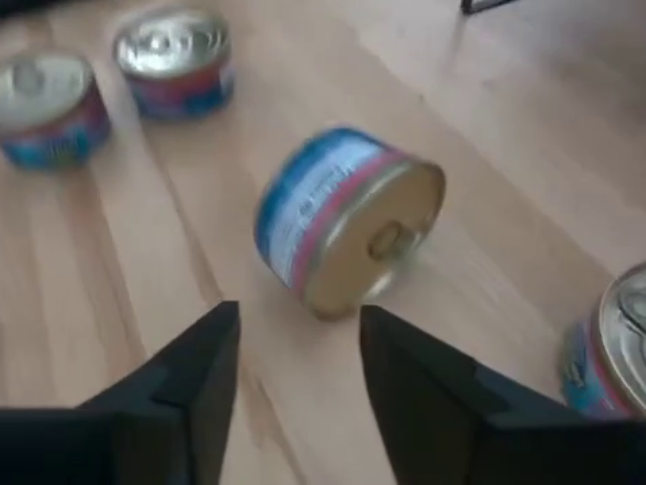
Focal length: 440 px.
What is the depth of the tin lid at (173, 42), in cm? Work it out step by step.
True span ≈ 8.3 cm
Opposite edges: (114, 54), (228, 32)
Span in the image = √((228 − 114)² + (54 − 32)²) = 116 px
Distance = focal length × true span / span in the image = 440 × 8.3 / 116 = 31.5 cm
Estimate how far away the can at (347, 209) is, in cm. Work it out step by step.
True span ≈ 7.2 cm
Opposite edges: (286, 286), (395, 149)
Span in the image = √((395 − 286)² + (286 − 149)²) = 175 px
Distance = focal length × true span / span in the image = 440 × 7.2 / 175 = 18.1 cm
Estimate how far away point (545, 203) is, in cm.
25.5
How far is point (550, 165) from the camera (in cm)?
27.1
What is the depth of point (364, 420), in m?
0.195
